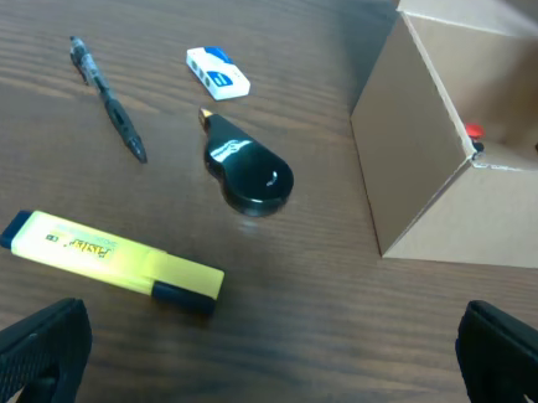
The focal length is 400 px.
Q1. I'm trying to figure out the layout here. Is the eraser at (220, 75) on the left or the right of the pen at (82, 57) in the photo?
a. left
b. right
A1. b.

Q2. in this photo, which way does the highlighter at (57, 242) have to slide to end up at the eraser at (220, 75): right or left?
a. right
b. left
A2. a.

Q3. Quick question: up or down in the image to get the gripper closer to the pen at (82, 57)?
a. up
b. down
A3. a.

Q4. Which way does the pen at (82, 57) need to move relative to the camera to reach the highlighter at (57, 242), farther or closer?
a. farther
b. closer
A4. b.

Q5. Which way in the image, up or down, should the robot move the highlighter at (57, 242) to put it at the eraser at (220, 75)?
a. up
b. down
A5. a.

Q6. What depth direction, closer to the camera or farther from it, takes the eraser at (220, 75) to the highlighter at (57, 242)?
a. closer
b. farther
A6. a.

